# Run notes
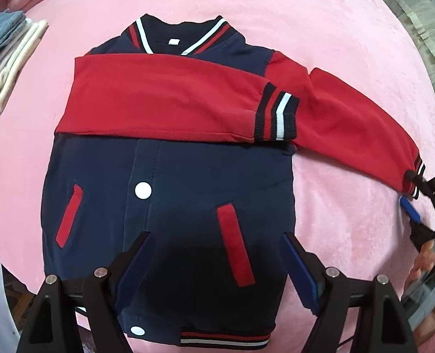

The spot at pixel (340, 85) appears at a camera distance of twenty-one centimetres.
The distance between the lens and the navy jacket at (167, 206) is eighteen centimetres.
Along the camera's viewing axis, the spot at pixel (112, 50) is twenty-one centimetres out.
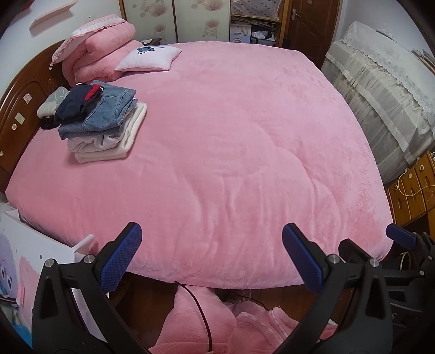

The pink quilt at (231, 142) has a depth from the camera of sixty-four centimetres.
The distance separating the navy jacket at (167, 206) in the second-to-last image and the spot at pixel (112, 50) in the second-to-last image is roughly twenty-five centimetres.
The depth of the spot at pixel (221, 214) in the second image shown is forty-eight centimetres.
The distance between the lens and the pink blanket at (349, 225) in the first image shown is nineteen centimetres.
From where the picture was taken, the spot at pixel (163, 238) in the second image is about forty-four centimetres away.
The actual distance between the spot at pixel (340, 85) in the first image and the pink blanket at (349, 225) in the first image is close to nineteen centimetres.
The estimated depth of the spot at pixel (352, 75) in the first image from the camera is twenty-three centimetres.
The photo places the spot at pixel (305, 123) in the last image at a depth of seventy-three centimetres.
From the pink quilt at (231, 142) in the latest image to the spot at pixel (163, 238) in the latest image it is forty-three centimetres.
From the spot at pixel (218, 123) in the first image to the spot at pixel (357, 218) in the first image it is twenty-one centimetres.
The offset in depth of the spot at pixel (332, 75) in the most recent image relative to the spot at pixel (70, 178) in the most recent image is one hundred twenty-three centimetres.
